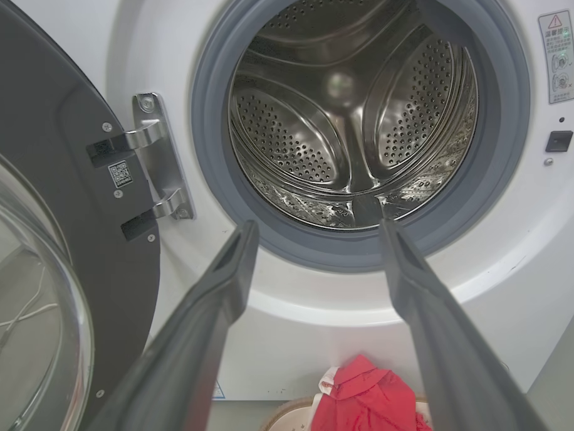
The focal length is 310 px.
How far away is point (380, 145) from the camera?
2.306 feet

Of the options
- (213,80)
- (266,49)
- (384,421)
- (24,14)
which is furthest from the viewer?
(266,49)

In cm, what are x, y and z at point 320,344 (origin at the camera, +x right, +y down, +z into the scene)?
(5.0, 19.3, 46.2)

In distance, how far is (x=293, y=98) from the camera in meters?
0.658

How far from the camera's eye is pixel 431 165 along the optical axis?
0.670m

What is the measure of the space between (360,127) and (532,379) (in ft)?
1.900

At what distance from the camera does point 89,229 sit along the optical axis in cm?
28.1

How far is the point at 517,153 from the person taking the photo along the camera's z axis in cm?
29.6

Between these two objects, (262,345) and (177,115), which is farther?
(262,345)

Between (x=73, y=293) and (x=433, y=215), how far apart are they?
0.374 metres

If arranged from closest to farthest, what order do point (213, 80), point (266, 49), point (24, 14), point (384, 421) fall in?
point (24, 14) → point (213, 80) → point (384, 421) → point (266, 49)

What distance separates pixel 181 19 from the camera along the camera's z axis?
279mm

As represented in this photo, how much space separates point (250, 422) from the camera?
56.5 centimetres

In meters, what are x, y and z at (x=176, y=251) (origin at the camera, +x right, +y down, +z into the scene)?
(-0.136, 0.045, 0.403)

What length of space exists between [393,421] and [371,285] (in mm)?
182

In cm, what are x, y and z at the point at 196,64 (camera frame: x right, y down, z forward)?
(-8.5, -14.2, 29.9)

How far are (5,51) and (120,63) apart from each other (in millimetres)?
97

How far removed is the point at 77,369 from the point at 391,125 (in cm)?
66.7

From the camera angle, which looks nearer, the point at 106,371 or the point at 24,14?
the point at 24,14

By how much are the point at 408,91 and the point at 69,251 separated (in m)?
0.646

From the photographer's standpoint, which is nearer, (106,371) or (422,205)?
(106,371)

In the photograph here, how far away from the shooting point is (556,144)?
286mm

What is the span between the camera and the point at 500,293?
14.63 inches
